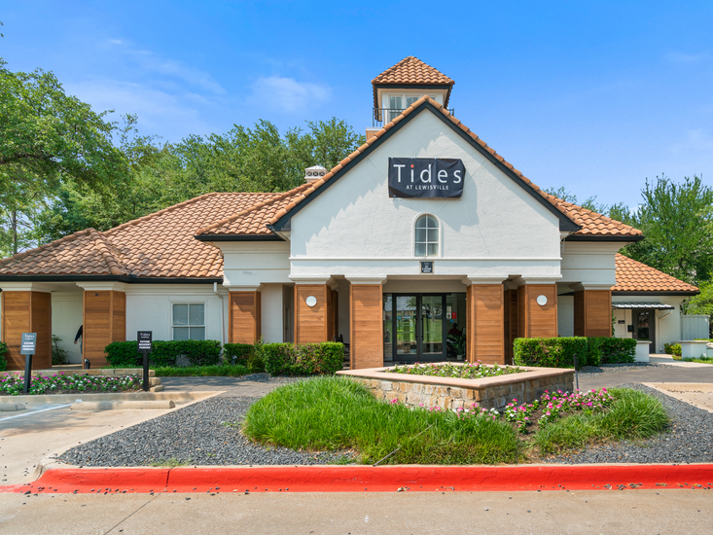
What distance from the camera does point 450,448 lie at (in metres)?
6.06

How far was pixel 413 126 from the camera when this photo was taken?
15.1 m

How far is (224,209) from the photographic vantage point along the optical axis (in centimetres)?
2149

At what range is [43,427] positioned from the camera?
9126 mm

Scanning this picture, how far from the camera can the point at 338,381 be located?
9.02m

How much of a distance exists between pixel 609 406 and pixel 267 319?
12.3m

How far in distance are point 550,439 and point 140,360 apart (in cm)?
1367

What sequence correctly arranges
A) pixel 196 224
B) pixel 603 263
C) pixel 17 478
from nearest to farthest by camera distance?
1. pixel 17 478
2. pixel 603 263
3. pixel 196 224

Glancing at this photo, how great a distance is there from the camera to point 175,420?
846 cm

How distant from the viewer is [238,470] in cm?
582

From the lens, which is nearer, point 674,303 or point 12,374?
point 12,374

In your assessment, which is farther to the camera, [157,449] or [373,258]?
[373,258]

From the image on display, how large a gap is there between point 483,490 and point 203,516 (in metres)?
3.11

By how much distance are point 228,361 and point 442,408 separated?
1035 cm

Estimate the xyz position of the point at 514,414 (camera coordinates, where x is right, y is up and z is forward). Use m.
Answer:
(2.38, -2.22, 7.06)

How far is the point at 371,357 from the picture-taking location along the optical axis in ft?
49.1

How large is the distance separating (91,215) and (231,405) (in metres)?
28.0

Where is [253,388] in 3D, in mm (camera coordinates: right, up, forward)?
(-2649, -3133, 12481)

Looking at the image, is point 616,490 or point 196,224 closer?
point 616,490

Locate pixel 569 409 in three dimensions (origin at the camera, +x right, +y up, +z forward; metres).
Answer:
(3.51, -2.33, 7.65)

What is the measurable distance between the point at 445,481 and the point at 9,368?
53.4 ft

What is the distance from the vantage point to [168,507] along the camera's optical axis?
528cm

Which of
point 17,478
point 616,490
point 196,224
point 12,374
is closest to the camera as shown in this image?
point 616,490
